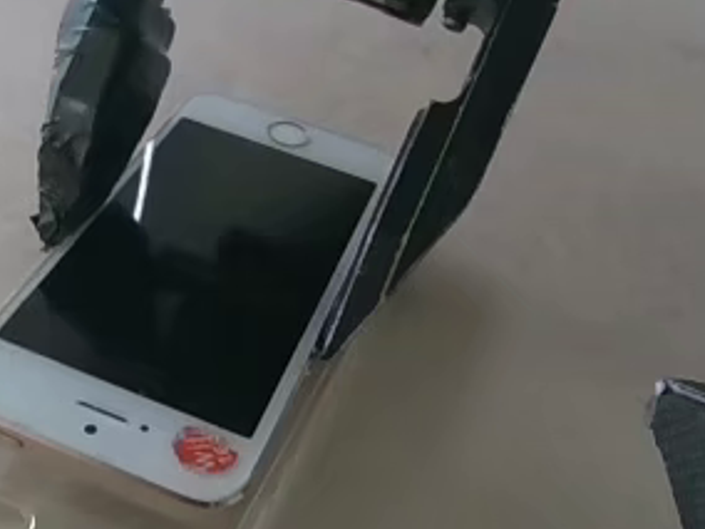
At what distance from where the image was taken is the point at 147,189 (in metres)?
0.212

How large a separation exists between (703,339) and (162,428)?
12.7cm

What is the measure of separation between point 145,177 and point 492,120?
76 millimetres

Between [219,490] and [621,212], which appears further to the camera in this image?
[621,212]

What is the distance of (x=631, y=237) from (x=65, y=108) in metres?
0.143

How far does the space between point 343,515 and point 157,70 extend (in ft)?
0.340

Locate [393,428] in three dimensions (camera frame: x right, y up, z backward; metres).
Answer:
(0.008, -0.032, -0.189)

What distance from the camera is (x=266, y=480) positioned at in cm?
17.3

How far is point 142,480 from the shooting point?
15.3 cm

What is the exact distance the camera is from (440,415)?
7.63 inches

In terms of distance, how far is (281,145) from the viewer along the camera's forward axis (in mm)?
235

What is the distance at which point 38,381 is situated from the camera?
164 mm

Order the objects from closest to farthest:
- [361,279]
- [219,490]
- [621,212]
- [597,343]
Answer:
[219,490], [361,279], [597,343], [621,212]

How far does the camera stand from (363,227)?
0.703 feet

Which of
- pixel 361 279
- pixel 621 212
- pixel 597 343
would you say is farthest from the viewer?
pixel 621 212

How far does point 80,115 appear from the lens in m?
0.187

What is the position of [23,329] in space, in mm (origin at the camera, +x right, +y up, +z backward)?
(-60, -12, -172)

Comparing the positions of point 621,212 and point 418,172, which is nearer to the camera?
point 418,172

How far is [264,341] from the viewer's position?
18.1cm

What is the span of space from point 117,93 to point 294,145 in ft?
0.170

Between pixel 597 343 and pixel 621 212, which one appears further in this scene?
pixel 621 212

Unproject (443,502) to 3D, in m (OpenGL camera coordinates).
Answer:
(0.016, -0.043, -0.175)

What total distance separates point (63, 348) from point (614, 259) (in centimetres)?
13.7
